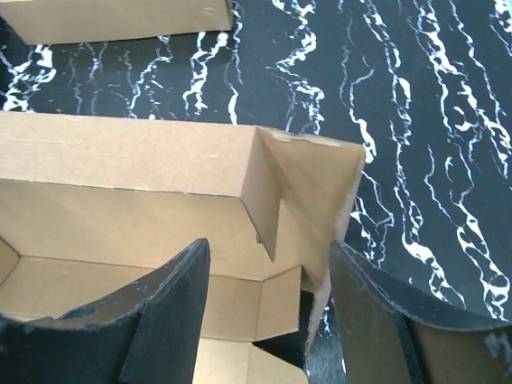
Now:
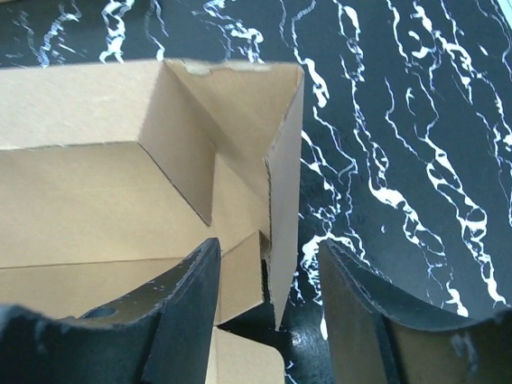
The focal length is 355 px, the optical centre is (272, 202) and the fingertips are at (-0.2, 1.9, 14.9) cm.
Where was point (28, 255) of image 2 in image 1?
[102, 255]
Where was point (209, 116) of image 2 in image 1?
[282, 171]
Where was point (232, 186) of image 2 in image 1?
[287, 226]
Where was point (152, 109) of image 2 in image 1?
[248, 170]
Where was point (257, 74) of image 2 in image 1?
[329, 147]
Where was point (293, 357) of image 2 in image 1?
[315, 383]
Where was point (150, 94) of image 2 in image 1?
[247, 157]
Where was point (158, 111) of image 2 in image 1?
[252, 171]
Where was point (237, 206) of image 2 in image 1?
[288, 242]
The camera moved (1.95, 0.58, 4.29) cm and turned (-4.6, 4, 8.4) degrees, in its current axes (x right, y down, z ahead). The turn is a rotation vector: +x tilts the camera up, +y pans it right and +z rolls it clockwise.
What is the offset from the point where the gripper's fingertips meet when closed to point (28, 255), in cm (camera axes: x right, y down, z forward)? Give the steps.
Match in image 1: (102, 255)
Lens distortion: small
With the camera's turn undone = (102, 255) rotated by (4.6, -4, -8.4) degrees = (81, 254)
Parallax in x = 81 - 28 = 53 px
Pixels from centre = 81 - 272 = -191 px
Depth = (focal length · move right - pixels from centre · move ahead) / parallax = (355 · 1.95 - (-191) · 4.29) / 53 = (692.25 - (-819.39)) / 53 = 1511.64 / 53 = 28.5 cm
Right of the camera ≈ -19.9 cm
Down from the camera ≈ 4.3 cm
From the fingertips = (right, down, depth) - fingertips = (-19.9, 4.3, 28.5) - (-0.2, 1.9, 14.9) = (-19.7, 2.4, 13.6) cm
Is that point where the fingertips would close? no
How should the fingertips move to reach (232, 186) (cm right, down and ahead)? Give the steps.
Match in image 1: (287, 226)
Lens distortion: small
With the camera's turn undone = (287, 226) rotated by (4.6, -4, -8.4) degrees = (264, 197)
Parallax in x = 264 - 232 = 32 px
Pixels from centre = 264 - 272 = -8 px
Depth = (focal length · move right - pixels from centre · move ahead) / parallax = (355 · 1.95 - (-8) · 4.29) / 32 = (692.25 - (-34.32)) / 32 = 726.57 / 32 = 22.7 cm
Right of the camera = (x - centre x) · depth / focal length = (232 - 272) · 22.7 / 355 = -2.6 cm
Down from the camera = (y - centre y) · depth / focal length = (186 - 202) · 22.7 / 355 = -1.0 cm
From the fingertips = (right, down, depth) - fingertips = (-2.6, -1.0, 22.7) - (-0.2, 1.9, 14.9) = (-2.4, -2.9, 7.8) cm
Is that point where the fingertips would close? no
